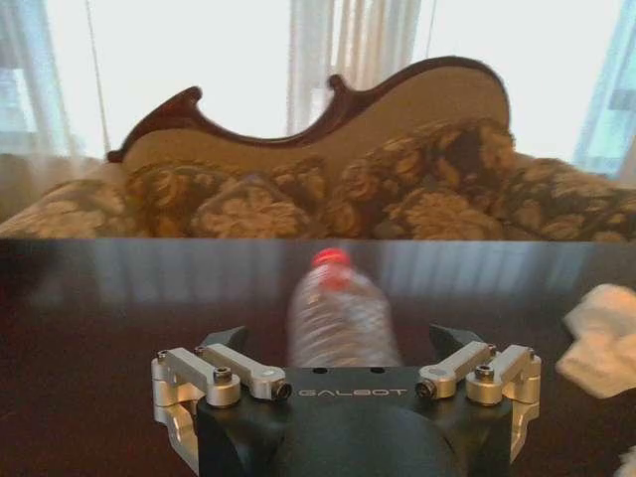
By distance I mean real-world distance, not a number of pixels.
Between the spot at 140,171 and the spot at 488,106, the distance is 139 centimeters.
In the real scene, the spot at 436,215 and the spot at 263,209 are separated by 58 centimeters, point to point.
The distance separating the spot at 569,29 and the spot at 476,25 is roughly 57 centimeters.
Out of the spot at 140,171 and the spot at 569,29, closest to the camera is the spot at 140,171.
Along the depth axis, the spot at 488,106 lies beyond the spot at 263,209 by 34 centimeters.
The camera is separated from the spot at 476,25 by 214 centimeters.
